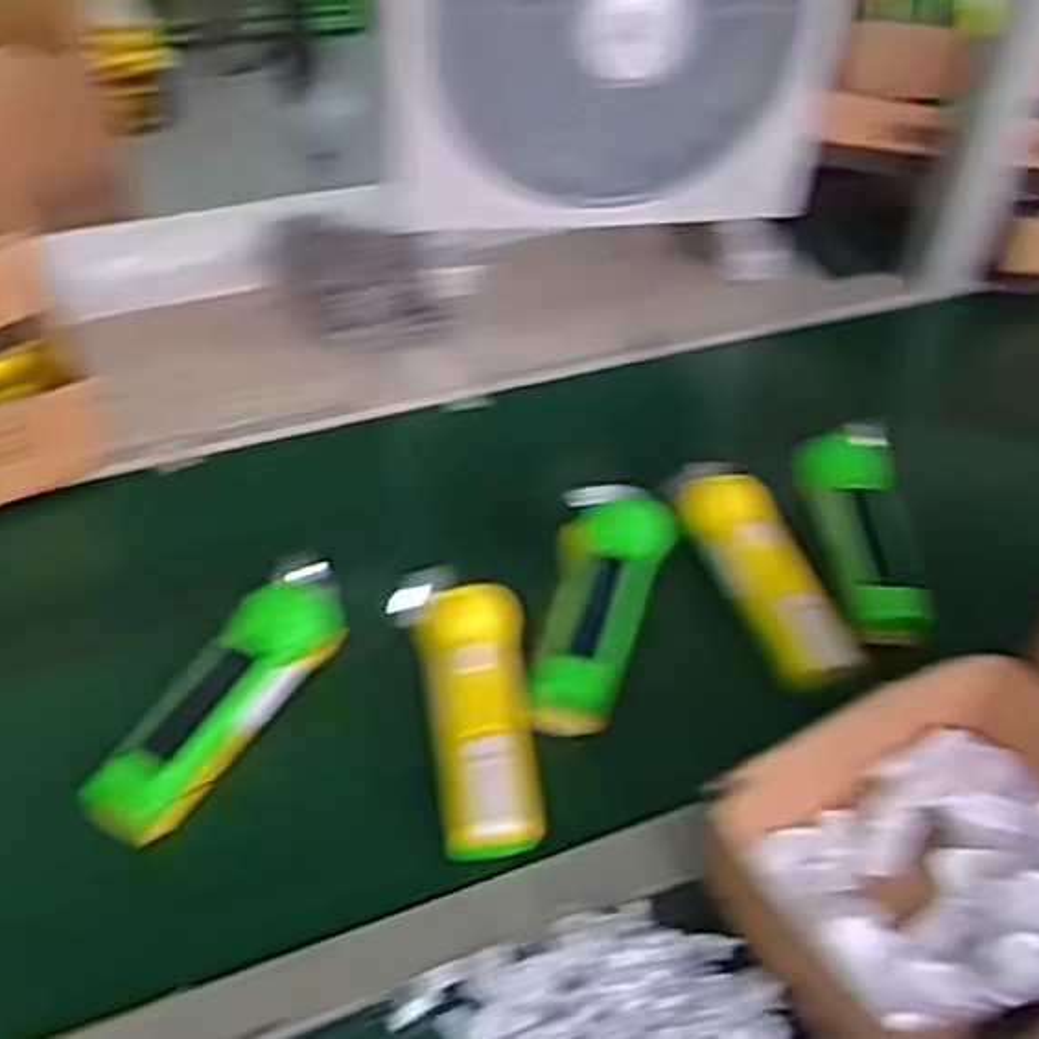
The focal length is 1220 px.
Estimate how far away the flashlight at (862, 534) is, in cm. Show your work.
Edges: (834, 428), (892, 645)
True size ≈ 16.0 cm
Size in the image = √((892 − 834)² + (645 − 428)²) = 225 px
Depth = focal length × true size / size in the image = 1220 × 16.0 / 225 = 86.8 cm
